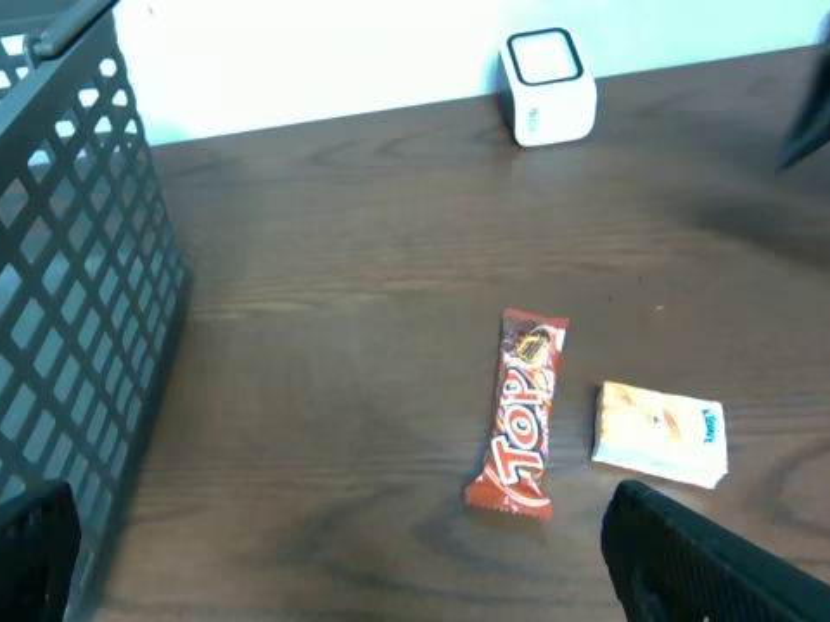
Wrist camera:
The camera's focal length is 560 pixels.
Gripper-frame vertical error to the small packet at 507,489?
Down 191 mm
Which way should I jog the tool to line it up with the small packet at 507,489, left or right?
Right
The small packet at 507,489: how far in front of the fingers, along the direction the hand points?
Approximately 205 mm
